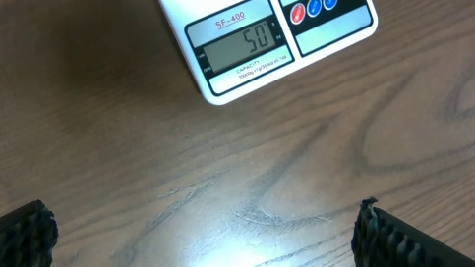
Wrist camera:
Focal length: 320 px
The gripper should point straight at the display at [249, 42]. How far must it move in each in-plane direction (mm)? Leave out the unit. Count right and up as positive.
30, 16
Please estimate how far the display at [249, 42] lies ahead of the gripper tips along its pointing axis. Report lengths in mm. Leave out the unit.
159
